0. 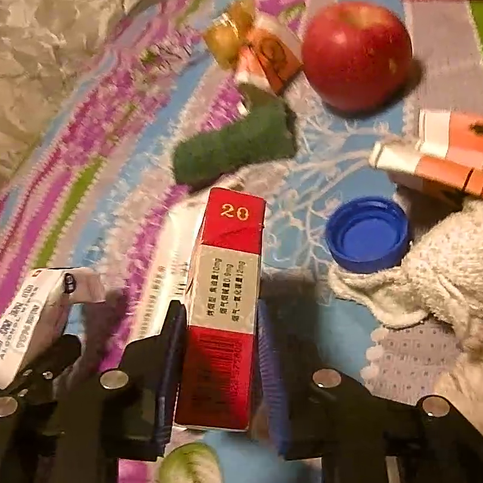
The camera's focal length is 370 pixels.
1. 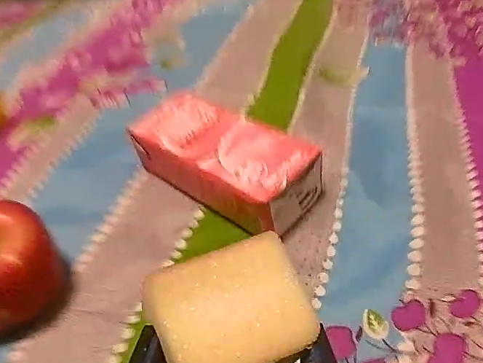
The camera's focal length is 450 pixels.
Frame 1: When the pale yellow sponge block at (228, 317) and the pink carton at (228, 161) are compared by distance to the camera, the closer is the pale yellow sponge block.
